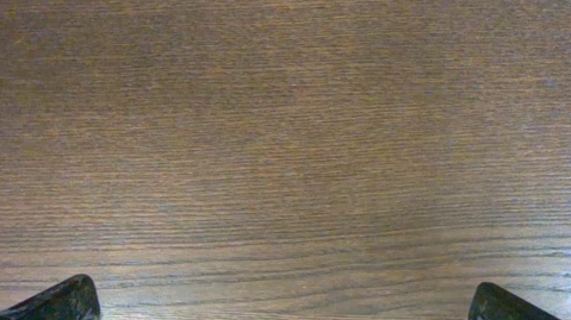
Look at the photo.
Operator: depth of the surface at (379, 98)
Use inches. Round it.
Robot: Somewhere near 7 in.
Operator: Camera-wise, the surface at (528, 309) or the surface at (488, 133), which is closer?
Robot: I'd say the surface at (528, 309).
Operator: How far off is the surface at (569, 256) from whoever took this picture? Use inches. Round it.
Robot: The surface at (569, 256) sits about 7 in away.
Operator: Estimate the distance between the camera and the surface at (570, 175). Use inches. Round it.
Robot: Roughly 7 in from the viewpoint.
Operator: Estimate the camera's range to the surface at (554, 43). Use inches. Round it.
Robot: Roughly 7 in from the viewpoint.
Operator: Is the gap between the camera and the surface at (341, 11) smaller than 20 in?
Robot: Yes
